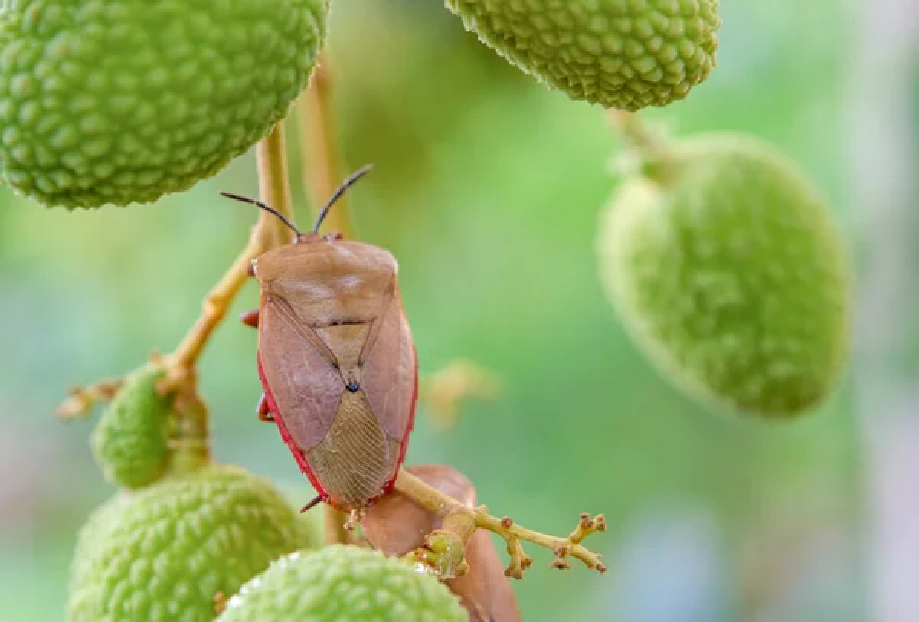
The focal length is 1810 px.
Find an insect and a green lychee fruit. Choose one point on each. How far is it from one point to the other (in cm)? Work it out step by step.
Insect: at (336, 360), depth ≈ 14.0 cm
Green lychee fruit: at (731, 276), depth ≈ 18.7 cm
Difference in the image plane ≈ 3.8 cm
Depth difference = 18.7 − 14.0 = 4.7 cm
Distance = √(difference in the image plane² + depth difference²) = √(3.8² + 4.7²) = 6.0 cm
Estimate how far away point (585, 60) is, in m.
0.133
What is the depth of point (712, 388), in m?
0.190
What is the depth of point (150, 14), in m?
0.124
